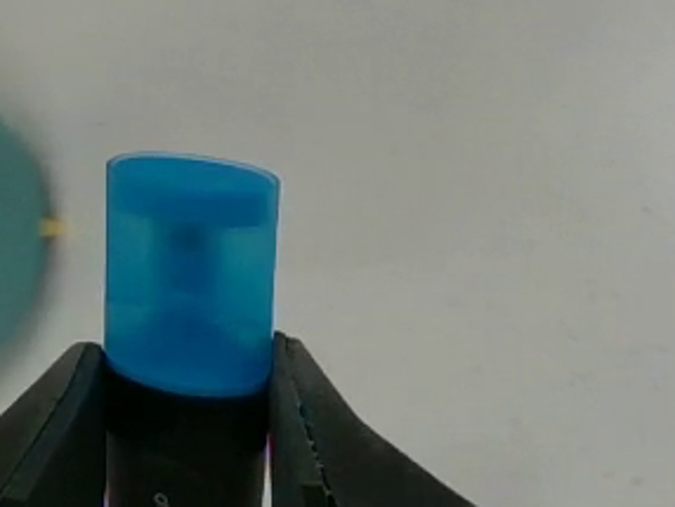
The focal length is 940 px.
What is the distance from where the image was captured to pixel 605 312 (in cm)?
34.1

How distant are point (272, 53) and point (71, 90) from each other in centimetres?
11.3

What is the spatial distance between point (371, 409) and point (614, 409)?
9.0 cm

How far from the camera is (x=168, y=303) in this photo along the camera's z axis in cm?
13.2

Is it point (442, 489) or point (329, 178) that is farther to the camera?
point (329, 178)

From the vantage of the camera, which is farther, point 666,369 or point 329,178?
point 329,178

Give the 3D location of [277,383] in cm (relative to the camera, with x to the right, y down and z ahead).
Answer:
(-0.8, 1.7, 12.2)

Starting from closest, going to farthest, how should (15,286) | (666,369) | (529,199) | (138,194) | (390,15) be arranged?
(138,194)
(666,369)
(529,199)
(390,15)
(15,286)

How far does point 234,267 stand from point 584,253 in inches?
9.31

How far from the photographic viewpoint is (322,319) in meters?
0.385

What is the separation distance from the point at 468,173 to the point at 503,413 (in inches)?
3.59

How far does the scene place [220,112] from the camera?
0.415 metres

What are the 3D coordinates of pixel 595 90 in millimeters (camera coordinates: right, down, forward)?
(92, -59, 349)

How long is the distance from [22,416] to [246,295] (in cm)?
4.0

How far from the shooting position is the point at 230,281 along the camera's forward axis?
0.435 ft

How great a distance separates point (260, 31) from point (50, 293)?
16.3 centimetres

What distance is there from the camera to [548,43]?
1.173ft

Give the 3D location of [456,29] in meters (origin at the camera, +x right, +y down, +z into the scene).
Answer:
(0.046, -0.088, 0.373)

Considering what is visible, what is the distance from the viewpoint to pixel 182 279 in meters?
0.131

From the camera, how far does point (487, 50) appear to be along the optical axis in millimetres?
367

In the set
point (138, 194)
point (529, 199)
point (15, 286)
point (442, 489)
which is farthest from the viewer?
point (15, 286)

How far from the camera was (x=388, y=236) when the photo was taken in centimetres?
37.7
